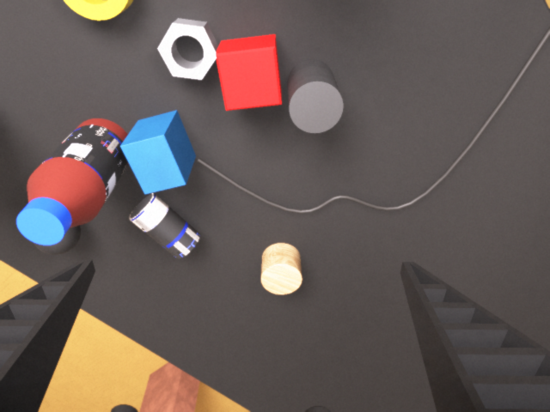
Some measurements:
### The point at x=515, y=136 is how far from the camera? Roughly is fine.
Around 15 inches.

### Guess how far the cylinder at pixel x=314, y=96 is from the lens. Roughly is fine.
Around 12 inches.

### The bottle at pixel x=73, y=181 — depth? Roughly is fine.
Around 12 inches.

### Measure how far the bottle at pixel x=73, y=181 and the cube at pixel x=249, y=72 are from each other. Roughly is fine.
Around 6 inches.

### Quick one: depth of the nut at pixel x=177, y=59? Roughly is fine.
Around 13 inches.

### Nearer to camera: the block at pixel x=159, y=152, or the battery at pixel x=165, y=226?
The block.

